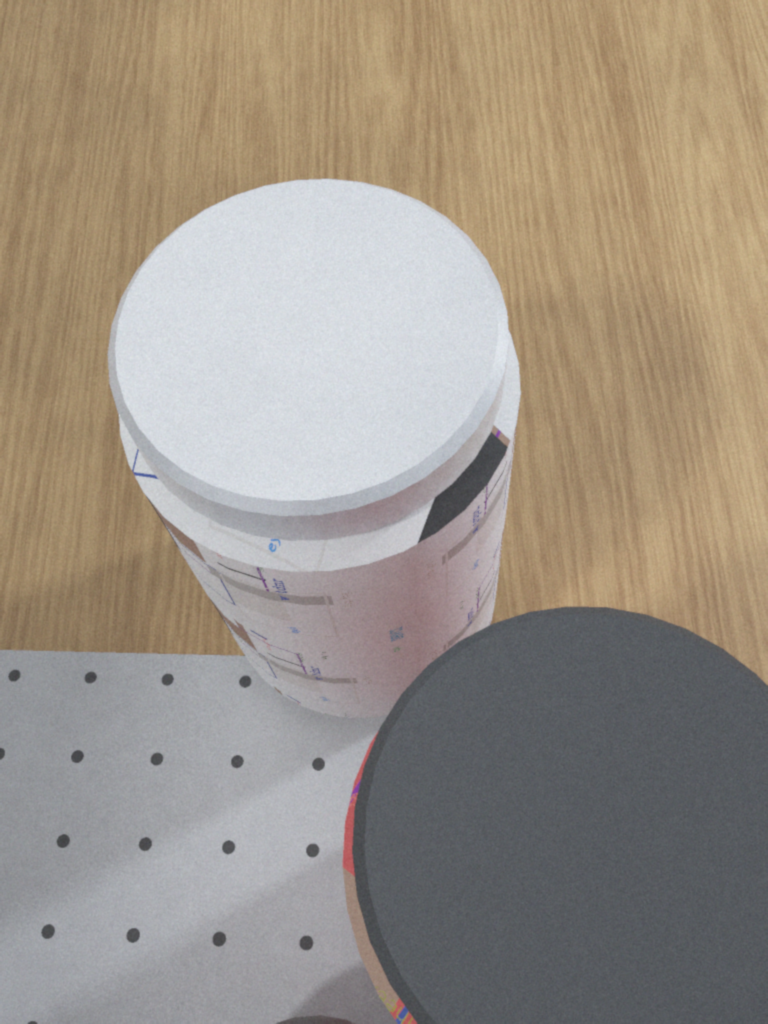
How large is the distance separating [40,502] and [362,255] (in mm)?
188

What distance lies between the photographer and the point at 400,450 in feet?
0.583

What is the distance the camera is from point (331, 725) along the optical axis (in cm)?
30.2

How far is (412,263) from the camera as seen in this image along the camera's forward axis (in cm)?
19.5

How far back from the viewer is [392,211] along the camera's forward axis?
0.200m

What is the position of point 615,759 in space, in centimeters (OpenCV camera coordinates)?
(3.4, 3.7, 15.0)

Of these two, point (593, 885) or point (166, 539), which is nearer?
point (593, 885)

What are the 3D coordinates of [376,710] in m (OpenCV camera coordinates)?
(-0.002, 0.057, 0.290)

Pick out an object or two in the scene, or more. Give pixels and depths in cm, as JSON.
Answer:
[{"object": "jar", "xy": [325, 429], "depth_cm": 18.0}]

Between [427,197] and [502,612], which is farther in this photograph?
[427,197]

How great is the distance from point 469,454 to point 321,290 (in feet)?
0.140

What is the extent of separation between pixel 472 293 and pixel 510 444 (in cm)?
3.1

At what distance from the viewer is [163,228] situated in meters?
0.387

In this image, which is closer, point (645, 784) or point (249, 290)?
point (645, 784)

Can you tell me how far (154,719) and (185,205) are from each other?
0.200 metres

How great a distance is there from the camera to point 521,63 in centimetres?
41.3

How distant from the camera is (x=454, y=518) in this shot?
0.193 m

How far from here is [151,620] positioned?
0.320m
